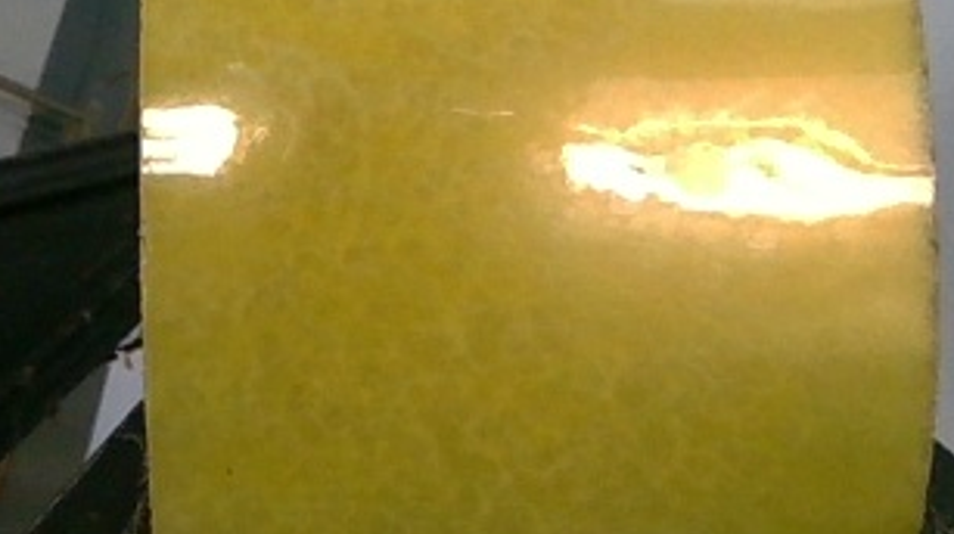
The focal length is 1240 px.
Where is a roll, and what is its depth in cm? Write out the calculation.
Position in the image: (523, 299)
Edges: (145, 240), (931, 225)
Apparent size = √((931 - 145)² + (240 - 225)²) = 786 px
Physical size ≈ 4.7 cm
Distance from the camera = focal length × physical size / apparent size = 1240 × 4.7 / 786 = 7.4 cm
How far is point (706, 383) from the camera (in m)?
0.07
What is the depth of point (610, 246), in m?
0.07
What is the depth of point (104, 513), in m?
0.08
